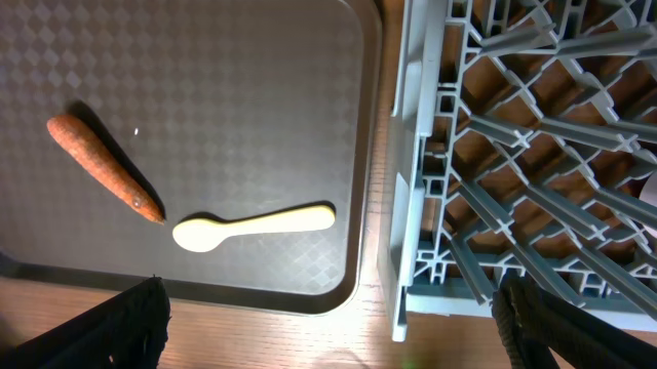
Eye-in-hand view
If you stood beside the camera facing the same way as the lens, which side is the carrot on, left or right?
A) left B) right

A

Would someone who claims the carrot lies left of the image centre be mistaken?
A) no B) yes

A

